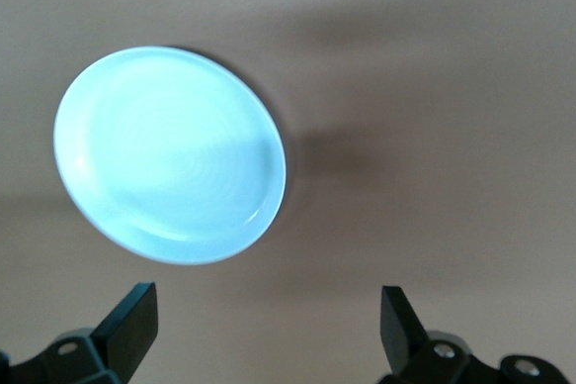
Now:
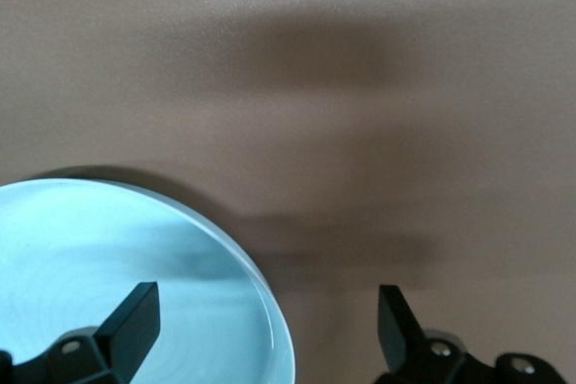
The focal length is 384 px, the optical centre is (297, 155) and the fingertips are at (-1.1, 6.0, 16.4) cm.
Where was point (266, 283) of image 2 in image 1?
[277, 132]
